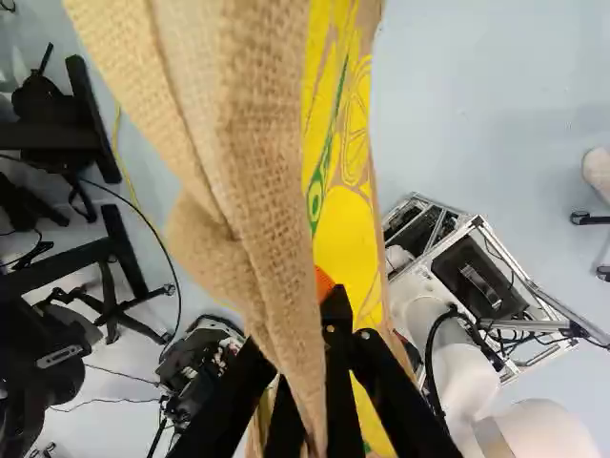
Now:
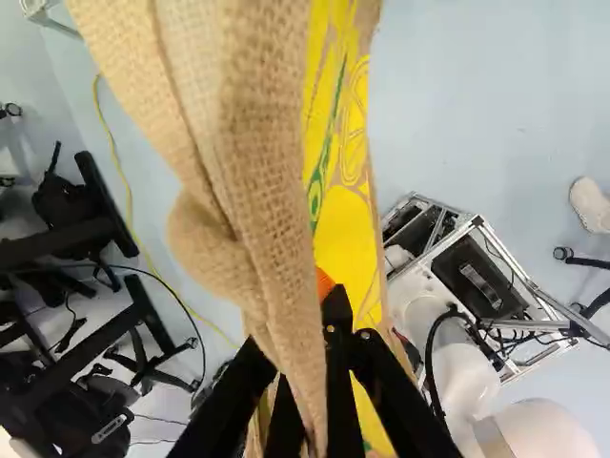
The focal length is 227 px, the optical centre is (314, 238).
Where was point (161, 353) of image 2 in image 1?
[132, 297]
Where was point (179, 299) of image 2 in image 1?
[160, 239]
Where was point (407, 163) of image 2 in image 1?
[429, 103]
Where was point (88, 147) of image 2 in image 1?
[81, 52]
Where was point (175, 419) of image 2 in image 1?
[141, 376]
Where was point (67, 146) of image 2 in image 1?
[59, 50]
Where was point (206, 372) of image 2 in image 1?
[180, 324]
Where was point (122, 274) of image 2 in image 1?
[100, 202]
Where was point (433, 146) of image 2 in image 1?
[459, 87]
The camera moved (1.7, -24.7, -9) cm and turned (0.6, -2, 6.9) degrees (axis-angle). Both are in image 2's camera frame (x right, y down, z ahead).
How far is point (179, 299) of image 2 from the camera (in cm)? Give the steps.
Same point in image 1: (160, 239)
Lens distortion: small
Corrected for the turn = (160, 239) rotated by (-0.6, 2, -6.9) degrees = (173, 259)
Disparity in y = 259 - 299 = -40 px
Pixels from centre = 259 - 238 = 21 px
Depth = (focal length * move down - pixels from centre * move ahead) / disparity = (227 * (-24.7) - 21 * (-9)) / (-40) = (-5606.9 - (-189)) / (-40) = -5417.9 / (-40) = 135.4 cm
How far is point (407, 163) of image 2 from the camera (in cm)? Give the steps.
Same point in image 1: (429, 103)
Lens distortion: small
Corrected for the turn = (429, 103) rotated by (-0.6, 2, -6.9) degrees = (421, 90)
Disparity in y = 90 - 163 = -73 px
Pixels from centre = 90 - 238 = -148 px
Depth = (focal length * move down - pixels from centre * move ahead) / disparity = (227 * (-24.7) - (-148) * (-9)) / (-73) = (-5606.9 - 1332) / (-73) = -6938.9 / (-73) = 95.1 cm
